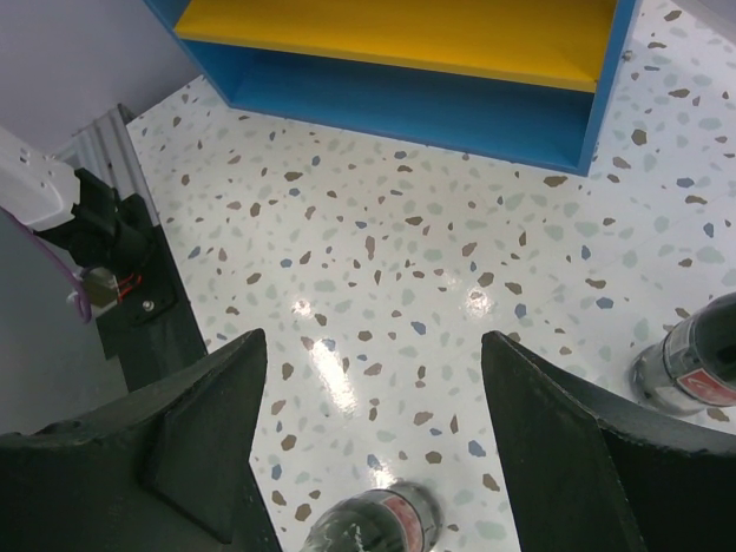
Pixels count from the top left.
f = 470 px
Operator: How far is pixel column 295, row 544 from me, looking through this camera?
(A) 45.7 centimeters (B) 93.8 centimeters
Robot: (A) 45.7 centimeters
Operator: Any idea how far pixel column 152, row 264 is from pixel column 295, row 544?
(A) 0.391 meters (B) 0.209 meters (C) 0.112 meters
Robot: (A) 0.391 meters
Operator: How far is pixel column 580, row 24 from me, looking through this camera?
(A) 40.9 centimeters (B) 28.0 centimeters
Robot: (A) 40.9 centimeters
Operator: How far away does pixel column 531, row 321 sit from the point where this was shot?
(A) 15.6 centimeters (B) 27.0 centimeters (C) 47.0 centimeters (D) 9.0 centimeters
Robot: (C) 47.0 centimeters
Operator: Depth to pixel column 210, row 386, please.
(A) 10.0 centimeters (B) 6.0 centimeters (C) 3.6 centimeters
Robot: (A) 10.0 centimeters
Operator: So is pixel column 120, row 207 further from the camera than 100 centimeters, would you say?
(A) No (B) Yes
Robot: (A) No
